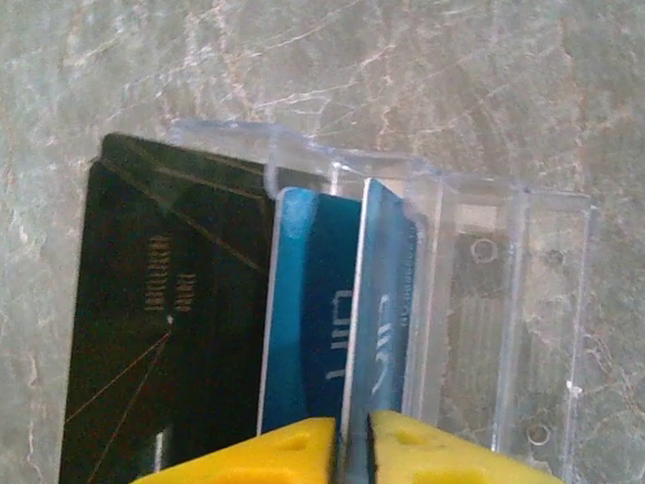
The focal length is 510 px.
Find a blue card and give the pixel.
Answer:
[379, 290]

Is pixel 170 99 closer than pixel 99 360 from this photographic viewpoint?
No

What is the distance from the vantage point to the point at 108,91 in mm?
228

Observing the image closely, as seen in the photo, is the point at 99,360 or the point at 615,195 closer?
the point at 99,360

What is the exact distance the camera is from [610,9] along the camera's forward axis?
0.174 m

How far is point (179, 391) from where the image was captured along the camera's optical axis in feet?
0.341

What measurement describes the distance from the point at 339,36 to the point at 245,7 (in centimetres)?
4.3

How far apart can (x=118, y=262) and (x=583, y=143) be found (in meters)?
0.156

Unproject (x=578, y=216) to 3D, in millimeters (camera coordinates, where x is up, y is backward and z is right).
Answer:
(9, -173, 89)

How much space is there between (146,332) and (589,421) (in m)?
0.151

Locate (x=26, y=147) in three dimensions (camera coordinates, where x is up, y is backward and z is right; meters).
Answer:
(0.044, -0.239, -0.136)

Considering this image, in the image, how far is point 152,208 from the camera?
0.327ft

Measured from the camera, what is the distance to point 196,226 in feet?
0.345

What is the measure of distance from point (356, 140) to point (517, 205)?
6.4 centimetres

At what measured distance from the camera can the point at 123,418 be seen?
0.319 feet

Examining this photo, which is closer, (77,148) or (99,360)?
(99,360)

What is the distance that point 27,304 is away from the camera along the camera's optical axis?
0.235 m

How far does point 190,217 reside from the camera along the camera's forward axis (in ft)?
0.342
